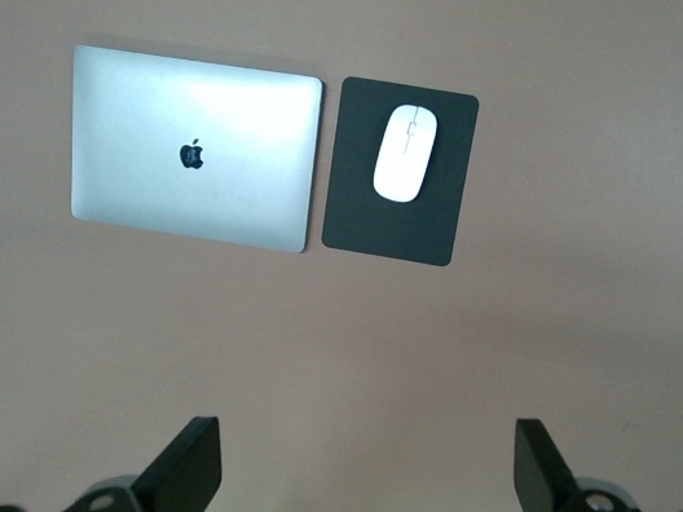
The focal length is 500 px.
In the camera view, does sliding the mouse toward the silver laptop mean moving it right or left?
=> left
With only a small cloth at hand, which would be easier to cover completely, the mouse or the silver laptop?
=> the mouse
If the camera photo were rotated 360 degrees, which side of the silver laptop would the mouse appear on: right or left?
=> right
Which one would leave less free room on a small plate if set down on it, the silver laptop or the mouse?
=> the silver laptop
